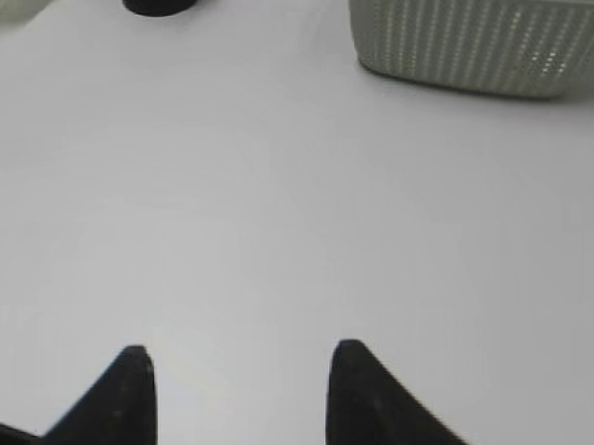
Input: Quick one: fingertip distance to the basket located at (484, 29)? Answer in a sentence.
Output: The Euclidean distance from the gripper fingertips to the basket is 41.3 cm.
